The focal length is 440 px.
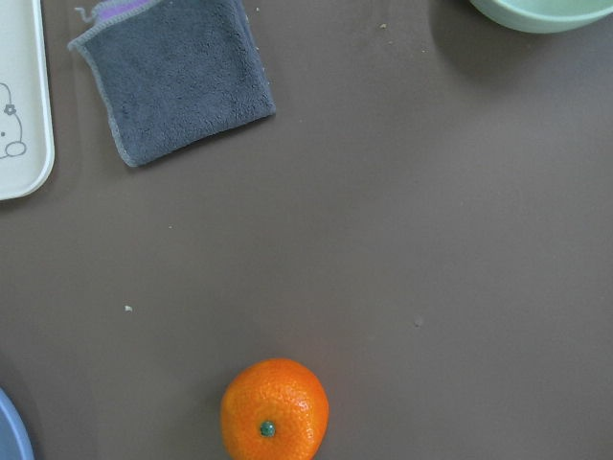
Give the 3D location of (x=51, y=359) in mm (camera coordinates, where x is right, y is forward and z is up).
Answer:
(-203, 350, -104)

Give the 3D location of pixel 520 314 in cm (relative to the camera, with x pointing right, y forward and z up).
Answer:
(14.8, 30.8, -6.0)

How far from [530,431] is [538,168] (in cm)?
18.3

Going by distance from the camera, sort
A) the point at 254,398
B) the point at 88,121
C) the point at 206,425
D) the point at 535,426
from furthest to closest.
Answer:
1. the point at 88,121
2. the point at 206,425
3. the point at 535,426
4. the point at 254,398

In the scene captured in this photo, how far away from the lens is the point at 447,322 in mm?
314

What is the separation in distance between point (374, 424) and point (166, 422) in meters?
0.156

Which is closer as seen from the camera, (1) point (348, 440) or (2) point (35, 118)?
(1) point (348, 440)

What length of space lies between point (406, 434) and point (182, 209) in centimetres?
23.3

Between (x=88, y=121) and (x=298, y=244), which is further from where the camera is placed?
(x=88, y=121)

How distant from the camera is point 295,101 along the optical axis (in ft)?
1.096

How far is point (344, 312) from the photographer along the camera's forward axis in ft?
1.061

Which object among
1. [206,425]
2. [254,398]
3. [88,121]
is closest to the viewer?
[254,398]

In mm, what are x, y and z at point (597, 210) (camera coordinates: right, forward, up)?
(200, 305, 13)

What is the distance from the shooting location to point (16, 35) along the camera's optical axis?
36.4 cm

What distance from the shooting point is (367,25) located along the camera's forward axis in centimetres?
33.0

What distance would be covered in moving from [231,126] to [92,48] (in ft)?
0.421

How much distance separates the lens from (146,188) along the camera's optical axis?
1.137 feet

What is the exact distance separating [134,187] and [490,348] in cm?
29.1

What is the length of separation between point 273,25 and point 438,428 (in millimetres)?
320

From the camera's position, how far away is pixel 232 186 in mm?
338

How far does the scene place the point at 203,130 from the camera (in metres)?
0.329

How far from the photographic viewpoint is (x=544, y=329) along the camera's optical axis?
30.6cm

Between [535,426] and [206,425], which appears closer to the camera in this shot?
[535,426]
